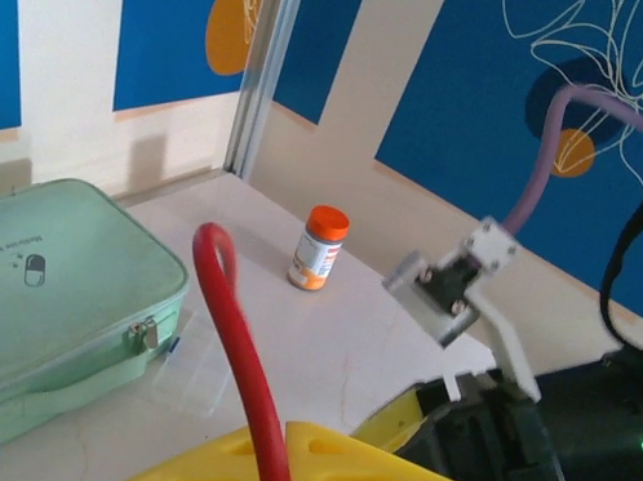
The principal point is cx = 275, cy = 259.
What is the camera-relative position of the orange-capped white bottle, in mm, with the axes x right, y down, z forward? (65, -43, 632)
